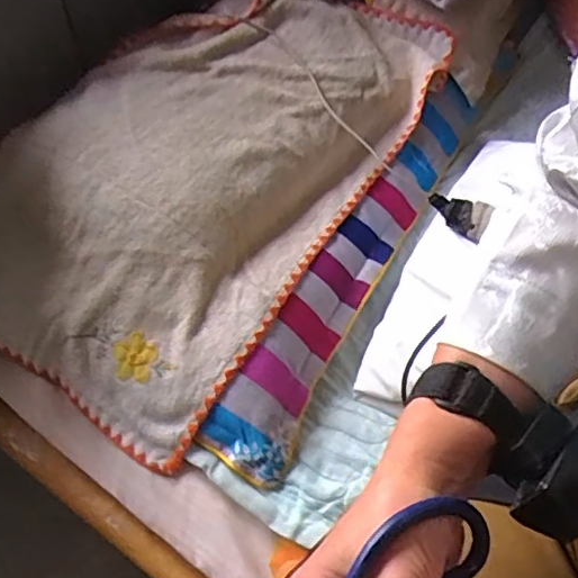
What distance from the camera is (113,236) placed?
588 mm

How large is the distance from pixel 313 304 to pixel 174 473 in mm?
203

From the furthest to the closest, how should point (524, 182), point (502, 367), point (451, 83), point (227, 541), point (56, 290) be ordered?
point (451, 83) → point (524, 182) → point (56, 290) → point (227, 541) → point (502, 367)

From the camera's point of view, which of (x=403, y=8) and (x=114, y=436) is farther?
(x=403, y=8)

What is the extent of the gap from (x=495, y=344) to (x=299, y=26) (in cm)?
53.3

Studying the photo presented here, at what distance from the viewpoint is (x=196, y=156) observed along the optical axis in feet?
2.103

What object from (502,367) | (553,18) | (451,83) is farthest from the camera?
(553,18)

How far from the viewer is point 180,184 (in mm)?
615

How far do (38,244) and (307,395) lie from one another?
28.5 centimetres

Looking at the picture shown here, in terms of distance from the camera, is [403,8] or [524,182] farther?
[403,8]

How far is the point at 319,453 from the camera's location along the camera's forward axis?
0.566 metres

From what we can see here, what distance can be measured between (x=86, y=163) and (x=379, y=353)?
328 millimetres

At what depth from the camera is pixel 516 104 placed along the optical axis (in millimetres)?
830

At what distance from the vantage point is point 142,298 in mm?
582

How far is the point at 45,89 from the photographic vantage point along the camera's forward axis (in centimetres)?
82.3

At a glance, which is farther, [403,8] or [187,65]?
[403,8]

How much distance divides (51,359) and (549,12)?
31.56 inches

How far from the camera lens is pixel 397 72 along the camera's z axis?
0.753 metres

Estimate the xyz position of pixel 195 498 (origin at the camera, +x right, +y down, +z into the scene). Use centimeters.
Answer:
(-8.4, 18.7, 55.9)

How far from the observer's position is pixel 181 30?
712 millimetres

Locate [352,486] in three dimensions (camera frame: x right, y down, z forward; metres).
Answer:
(0.056, 0.174, 0.549)

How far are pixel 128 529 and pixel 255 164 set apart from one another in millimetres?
368

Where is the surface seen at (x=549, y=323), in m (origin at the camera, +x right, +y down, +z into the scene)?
(0.135, 0.018, 0.326)
